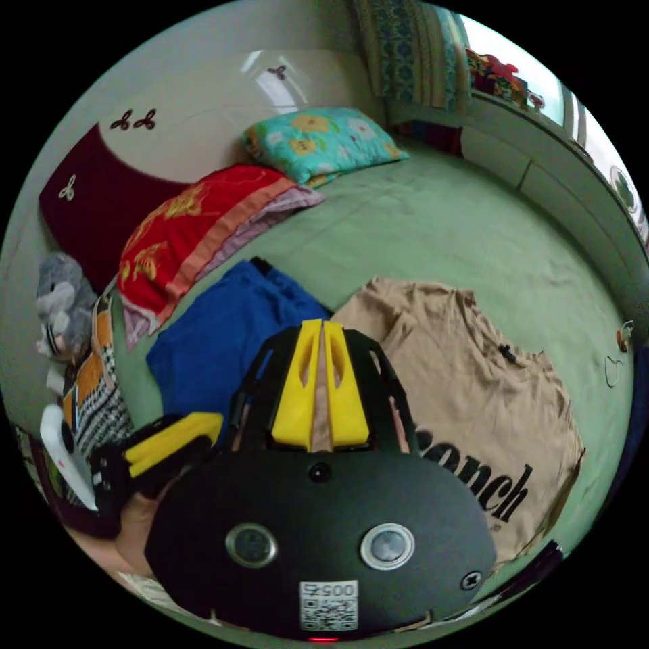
Prompt: How much distance separates the camera from the surface at <375, 320> in mm? Roughly is fine. Spell it out.
Response: two hundred eighty-three millimetres

Prompt: Distance from the surface at <230, 483> to the surface at <397, 320> in mm? Roughly is fine. Spell it out.
Response: two hundred eighty millimetres

Prompt: Please compare the surface at <230, 483> and the surface at <397, 320> and say which is nearer to the camera.
Response: the surface at <230, 483>

Prompt: depth from camera for the surface at <484, 415>
Report lengths in mm. Roughly is fine. Spell it out.
Response: one hundred ninety-three millimetres

Prompt: What's the 3D distance the surface at <467, 190> to the surface at <384, 285> in mm? Roughly is fine. Spell it out.
Response: six hundred twenty-eight millimetres

